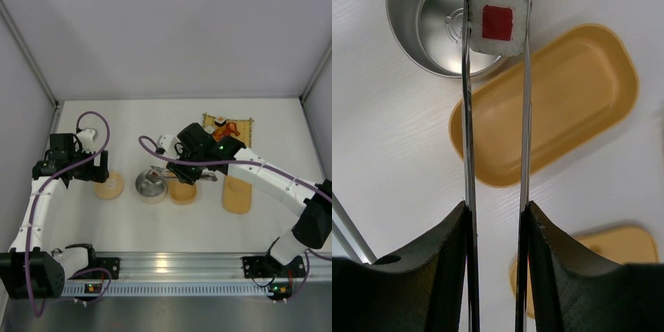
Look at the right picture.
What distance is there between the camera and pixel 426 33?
0.282m

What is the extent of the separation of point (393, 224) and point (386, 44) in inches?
8.14

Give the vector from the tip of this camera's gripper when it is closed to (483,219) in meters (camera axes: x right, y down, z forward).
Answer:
(-0.017, 0.043, 0.183)

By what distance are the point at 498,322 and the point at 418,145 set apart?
258 mm

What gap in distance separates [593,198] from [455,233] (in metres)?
0.260

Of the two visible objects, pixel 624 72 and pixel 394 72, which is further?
pixel 394 72

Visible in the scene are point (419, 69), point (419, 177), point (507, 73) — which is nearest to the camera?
point (507, 73)

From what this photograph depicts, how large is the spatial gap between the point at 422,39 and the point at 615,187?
0.894ft

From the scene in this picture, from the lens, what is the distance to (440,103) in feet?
0.994

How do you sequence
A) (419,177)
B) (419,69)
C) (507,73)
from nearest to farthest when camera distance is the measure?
(507,73)
(419,69)
(419,177)

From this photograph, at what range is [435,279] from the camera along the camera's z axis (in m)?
0.071

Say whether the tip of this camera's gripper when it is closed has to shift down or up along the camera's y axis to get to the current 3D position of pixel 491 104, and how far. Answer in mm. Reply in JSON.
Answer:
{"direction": "up", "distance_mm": 89}

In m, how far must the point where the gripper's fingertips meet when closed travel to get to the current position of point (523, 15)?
0.122

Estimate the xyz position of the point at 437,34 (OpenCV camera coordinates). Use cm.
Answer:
(-6.3, -13.6, 28.3)

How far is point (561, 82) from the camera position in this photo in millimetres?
293

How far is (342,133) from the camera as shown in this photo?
312 mm

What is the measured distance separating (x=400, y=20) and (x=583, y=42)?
18.1 cm

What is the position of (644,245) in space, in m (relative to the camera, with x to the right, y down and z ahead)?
(0.183, 0.098, 0.329)

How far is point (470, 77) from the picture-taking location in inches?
10.98

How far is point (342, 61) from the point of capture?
11.61 inches

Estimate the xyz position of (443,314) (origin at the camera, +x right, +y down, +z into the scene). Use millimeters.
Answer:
(-16, 44, 80)

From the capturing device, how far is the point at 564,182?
32.1 centimetres

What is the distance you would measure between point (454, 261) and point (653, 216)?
31.0 centimetres

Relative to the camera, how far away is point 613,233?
326 mm

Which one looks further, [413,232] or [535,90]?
[413,232]

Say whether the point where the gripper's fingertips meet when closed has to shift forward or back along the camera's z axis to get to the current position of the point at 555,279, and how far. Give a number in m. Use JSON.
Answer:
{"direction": "back", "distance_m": 0.080}

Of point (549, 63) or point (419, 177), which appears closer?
point (549, 63)
